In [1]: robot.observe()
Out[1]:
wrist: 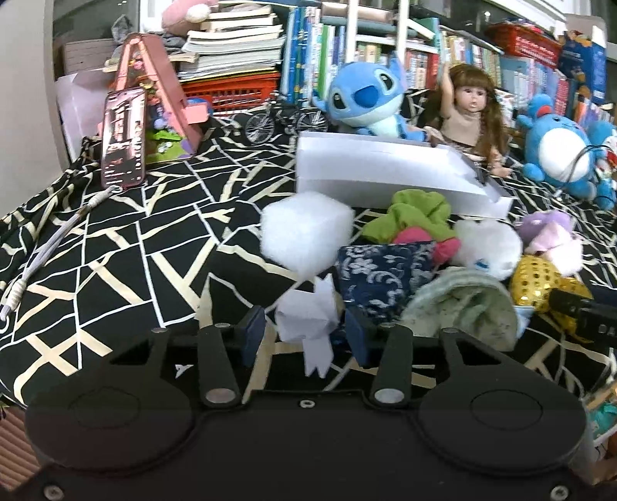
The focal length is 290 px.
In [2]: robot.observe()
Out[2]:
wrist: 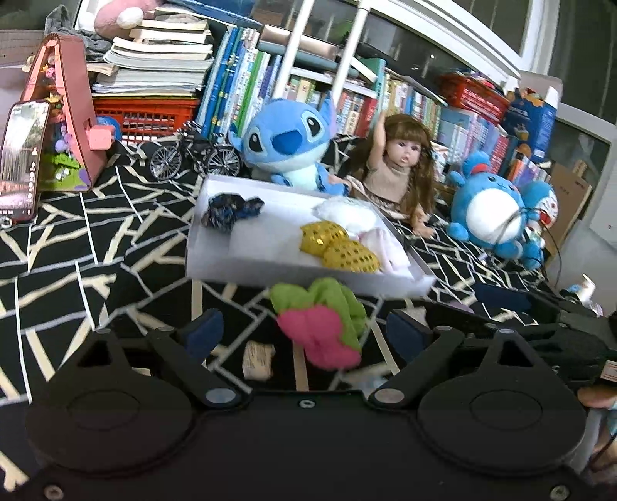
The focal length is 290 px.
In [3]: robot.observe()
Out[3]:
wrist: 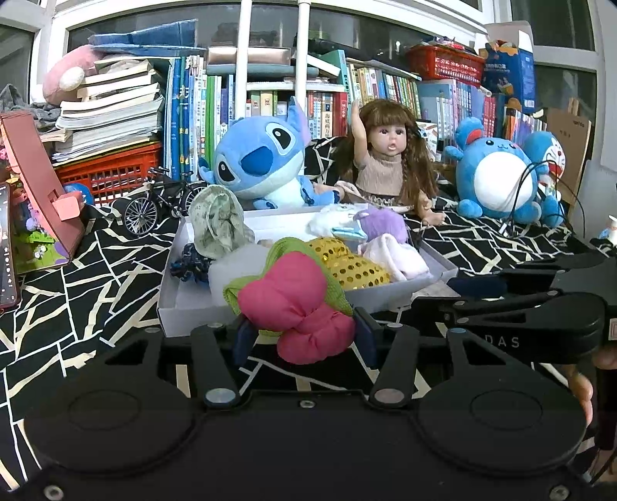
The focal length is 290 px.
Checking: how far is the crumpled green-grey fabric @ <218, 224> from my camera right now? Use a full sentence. The camera is separated from the crumpled green-grey fabric @ <218, 224> by 11.6 inches.
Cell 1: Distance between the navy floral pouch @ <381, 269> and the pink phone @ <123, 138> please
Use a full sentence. distance from the navy floral pouch @ <381, 269> to the pink phone @ <123, 138> is roughly 16.9 inches
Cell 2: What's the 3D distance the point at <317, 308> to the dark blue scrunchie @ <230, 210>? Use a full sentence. The Euclidean distance from the point at <317, 308> to the dark blue scrunchie @ <230, 210> measures 6.2 inches.
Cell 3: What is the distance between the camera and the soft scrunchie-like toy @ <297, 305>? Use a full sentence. The range from the camera to the soft scrunchie-like toy @ <297, 305> is 4.8 inches.
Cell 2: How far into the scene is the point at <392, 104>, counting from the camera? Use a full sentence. The point at <392, 104> is at a depth of 24.9 inches.
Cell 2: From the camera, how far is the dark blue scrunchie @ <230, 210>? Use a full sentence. The distance from the camera to the dark blue scrunchie @ <230, 210> is 11.9 inches.
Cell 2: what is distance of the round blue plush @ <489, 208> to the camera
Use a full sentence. The distance from the camera to the round blue plush @ <489, 208> comes out to 22.3 inches.
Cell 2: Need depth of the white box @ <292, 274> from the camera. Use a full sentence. The scene depth at the white box @ <292, 274> is 11.5 inches.
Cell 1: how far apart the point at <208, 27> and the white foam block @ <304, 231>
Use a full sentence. The white foam block @ <304, 231> lies at a distance from the point at <208, 27> of about 22.1 inches.
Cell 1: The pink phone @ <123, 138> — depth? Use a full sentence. The distance between the lens and the pink phone @ <123, 138> is 14.6 inches.
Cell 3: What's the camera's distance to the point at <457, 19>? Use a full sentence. From where the picture was taken, the point at <457, 19> is about 24.6 inches away.
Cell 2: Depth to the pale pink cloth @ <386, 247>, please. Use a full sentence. The pale pink cloth @ <386, 247> has a depth from the camera of 14.6 inches.
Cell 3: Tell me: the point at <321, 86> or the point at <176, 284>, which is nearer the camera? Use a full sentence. Looking at the point at <321, 86> and the point at <176, 284>, what sits nearer the lens is the point at <176, 284>.
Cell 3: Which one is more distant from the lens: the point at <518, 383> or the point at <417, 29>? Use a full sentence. Out of the point at <518, 383> and the point at <417, 29>, the one further from the camera is the point at <417, 29>.
